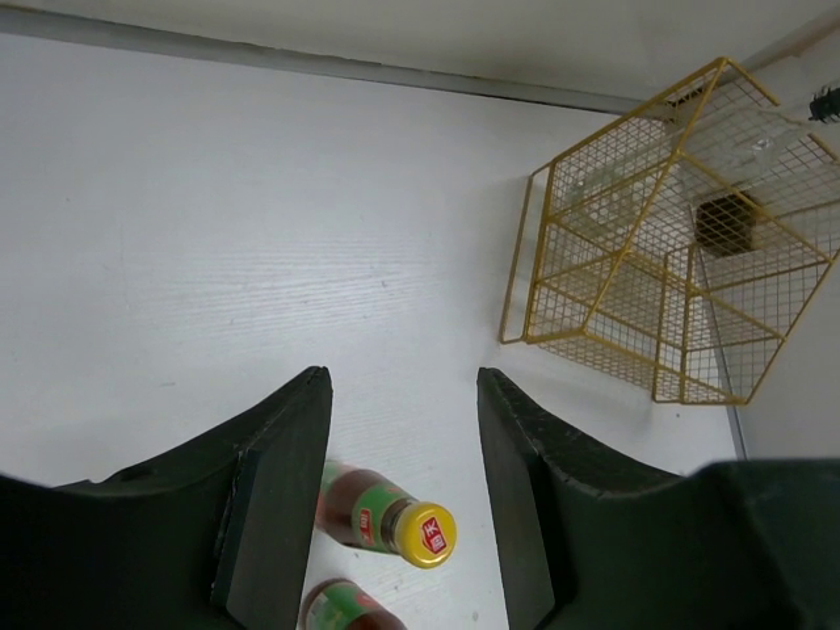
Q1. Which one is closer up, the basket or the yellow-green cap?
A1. the yellow-green cap

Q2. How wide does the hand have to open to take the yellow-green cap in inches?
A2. 1.3 inches

